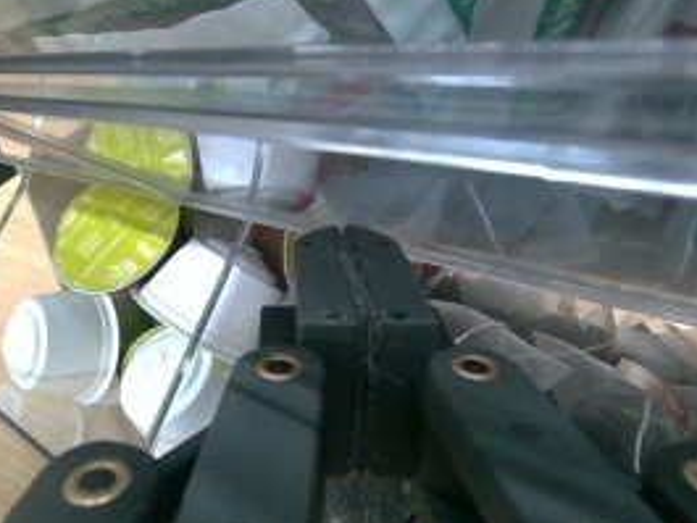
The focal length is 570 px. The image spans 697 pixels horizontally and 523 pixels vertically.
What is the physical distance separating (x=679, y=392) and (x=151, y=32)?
6.14 inches

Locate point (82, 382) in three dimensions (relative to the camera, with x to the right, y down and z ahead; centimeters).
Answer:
(-10.7, 4.9, 22.2)

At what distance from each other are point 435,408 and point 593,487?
2.0cm

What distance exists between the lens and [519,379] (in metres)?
0.07

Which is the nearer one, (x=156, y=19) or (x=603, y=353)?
(x=156, y=19)

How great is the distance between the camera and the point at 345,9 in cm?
6.9

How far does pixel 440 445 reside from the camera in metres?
0.07

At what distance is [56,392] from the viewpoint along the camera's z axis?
217 millimetres

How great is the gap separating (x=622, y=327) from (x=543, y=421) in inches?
4.75

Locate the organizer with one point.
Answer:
(527, 124)

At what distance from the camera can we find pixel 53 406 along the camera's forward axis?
207mm

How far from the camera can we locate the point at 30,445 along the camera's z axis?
0.563 ft

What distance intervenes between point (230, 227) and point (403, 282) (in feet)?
0.37

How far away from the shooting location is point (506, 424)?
2.47 inches

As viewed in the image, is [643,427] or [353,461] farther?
[643,427]

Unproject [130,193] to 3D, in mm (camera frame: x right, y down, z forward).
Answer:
(-82, -26, 208)

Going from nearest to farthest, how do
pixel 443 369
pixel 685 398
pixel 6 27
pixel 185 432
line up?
pixel 443 369
pixel 6 27
pixel 685 398
pixel 185 432

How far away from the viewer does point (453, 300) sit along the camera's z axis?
0.616ft
